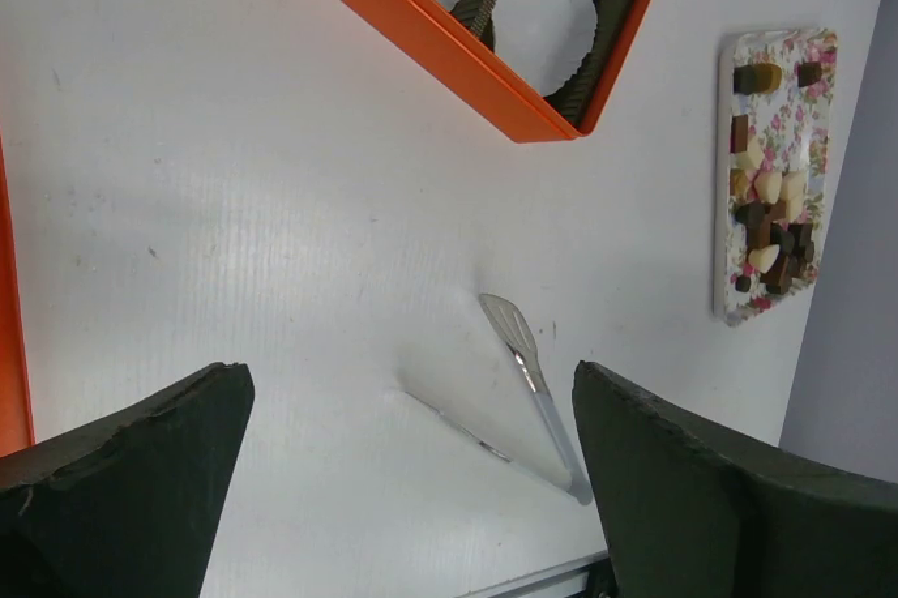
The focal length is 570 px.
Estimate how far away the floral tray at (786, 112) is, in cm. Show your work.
Real size ~ 29.7 cm
Edges: (770, 307), (779, 32)
Size in pixels = sqrt((779 - 770)**2 + (307 - 32)**2) = 275 px
Distance = focal length * real size / size in pixels = 570 * 29.7 / 275 = 61.6 cm
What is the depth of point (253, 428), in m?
0.35
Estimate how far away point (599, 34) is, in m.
0.40
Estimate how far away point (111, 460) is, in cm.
8.3
